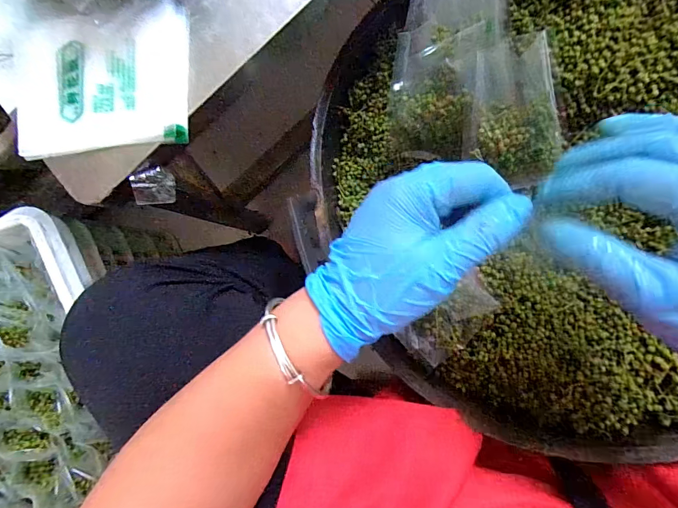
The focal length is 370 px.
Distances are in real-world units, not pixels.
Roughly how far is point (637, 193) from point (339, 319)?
0.154 m

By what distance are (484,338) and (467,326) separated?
0.071 ft

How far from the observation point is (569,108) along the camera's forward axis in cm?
33.9

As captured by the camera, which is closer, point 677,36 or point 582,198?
point 582,198

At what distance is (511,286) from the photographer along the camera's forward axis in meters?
0.347

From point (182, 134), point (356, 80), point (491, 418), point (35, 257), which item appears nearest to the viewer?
point (182, 134)

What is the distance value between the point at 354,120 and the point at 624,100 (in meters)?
0.247

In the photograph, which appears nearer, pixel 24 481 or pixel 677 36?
pixel 677 36

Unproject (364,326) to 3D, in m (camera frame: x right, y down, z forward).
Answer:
(0.014, 0.039, 0.197)

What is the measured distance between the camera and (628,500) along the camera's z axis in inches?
11.17

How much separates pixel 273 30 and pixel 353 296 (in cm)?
22.6

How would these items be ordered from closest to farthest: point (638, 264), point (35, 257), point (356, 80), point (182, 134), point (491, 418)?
point (638, 264) → point (182, 134) → point (491, 418) → point (356, 80) → point (35, 257)

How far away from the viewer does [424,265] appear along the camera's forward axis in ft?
0.605

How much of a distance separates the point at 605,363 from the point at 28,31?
55.2cm

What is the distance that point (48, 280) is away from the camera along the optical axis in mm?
454

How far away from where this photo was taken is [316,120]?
0.369 m

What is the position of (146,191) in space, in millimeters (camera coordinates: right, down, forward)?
(-160, -51, 304)

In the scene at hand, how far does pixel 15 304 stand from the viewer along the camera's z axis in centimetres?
47.2

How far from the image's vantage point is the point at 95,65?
11.64 inches

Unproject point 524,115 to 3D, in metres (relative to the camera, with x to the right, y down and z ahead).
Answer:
(0.163, -0.121, 0.326)

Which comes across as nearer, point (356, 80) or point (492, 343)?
point (492, 343)

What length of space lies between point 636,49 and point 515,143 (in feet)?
0.403

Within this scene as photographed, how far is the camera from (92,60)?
0.296 meters
